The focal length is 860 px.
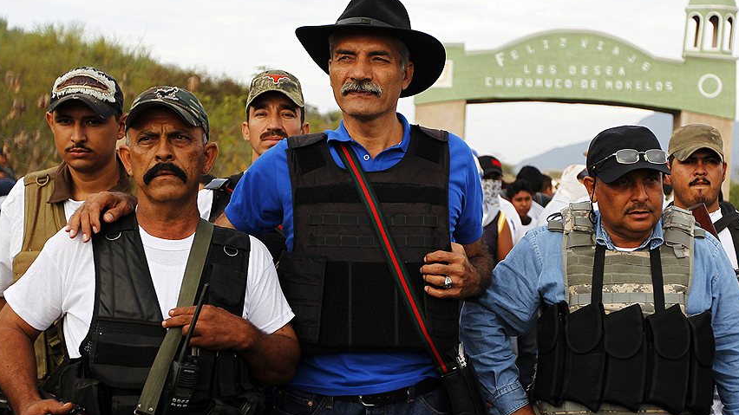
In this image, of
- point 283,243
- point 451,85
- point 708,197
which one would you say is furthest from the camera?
point 451,85

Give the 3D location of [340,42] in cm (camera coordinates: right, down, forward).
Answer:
(-11, -62, 321)

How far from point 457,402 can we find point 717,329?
1.04 meters

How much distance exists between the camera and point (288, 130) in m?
4.73

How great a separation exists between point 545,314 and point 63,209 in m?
1.98

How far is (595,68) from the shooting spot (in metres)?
25.3

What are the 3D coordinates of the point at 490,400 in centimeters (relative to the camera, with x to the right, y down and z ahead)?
(47, 76, 336)

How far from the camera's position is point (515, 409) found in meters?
3.30

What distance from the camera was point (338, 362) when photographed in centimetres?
307

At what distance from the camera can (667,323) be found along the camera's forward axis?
309 centimetres

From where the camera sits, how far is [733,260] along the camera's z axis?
4.31 metres

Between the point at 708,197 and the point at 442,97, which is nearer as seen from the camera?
the point at 708,197

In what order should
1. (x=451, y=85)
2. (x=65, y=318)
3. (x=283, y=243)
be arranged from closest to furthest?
(x=65, y=318) < (x=283, y=243) < (x=451, y=85)

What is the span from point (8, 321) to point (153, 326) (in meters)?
0.48

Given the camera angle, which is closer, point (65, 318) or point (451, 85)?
point (65, 318)

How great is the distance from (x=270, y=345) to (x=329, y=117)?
35193 mm

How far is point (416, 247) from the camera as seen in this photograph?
3062 millimetres

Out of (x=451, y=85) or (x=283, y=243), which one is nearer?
(x=283, y=243)

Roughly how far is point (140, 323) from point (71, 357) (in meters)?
0.27

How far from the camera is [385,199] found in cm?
308

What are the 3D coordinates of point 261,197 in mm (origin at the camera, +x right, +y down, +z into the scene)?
(-403, -39, 3208)

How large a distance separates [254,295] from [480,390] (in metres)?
1.02

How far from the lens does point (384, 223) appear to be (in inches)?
120
